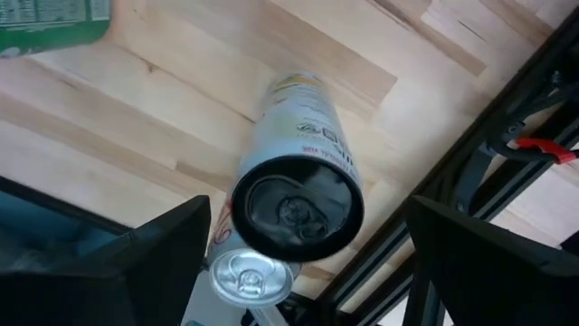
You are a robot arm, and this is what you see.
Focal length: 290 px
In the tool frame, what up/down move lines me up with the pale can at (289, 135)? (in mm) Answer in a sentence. It's 22mm up.
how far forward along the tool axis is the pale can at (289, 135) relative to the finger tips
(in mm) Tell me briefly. About 23mm.
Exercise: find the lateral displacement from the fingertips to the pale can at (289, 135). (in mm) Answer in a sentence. It comes to 10mm to the left.
